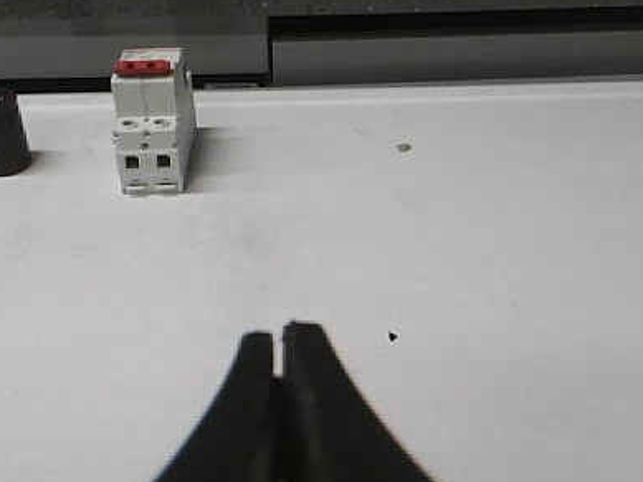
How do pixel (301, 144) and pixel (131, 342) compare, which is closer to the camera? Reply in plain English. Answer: Pixel (301, 144) and pixel (131, 342) differ in depth, and the closer of them is pixel (131, 342).
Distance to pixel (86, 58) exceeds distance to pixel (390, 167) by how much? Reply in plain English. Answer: Subtracting the depth of pixel (390, 167) from that of pixel (86, 58) gives 8 cm.
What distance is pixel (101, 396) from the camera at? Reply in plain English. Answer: Pixel (101, 396) is at a depth of 34 cm.
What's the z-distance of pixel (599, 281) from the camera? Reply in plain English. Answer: Along the camera's viewing axis, pixel (599, 281) is 39 cm out.
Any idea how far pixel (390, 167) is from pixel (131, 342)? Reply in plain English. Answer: The vector from pixel (390, 167) to pixel (131, 342) has a length of 19 cm.
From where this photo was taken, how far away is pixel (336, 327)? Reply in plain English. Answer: Pixel (336, 327) is at a depth of 37 cm.
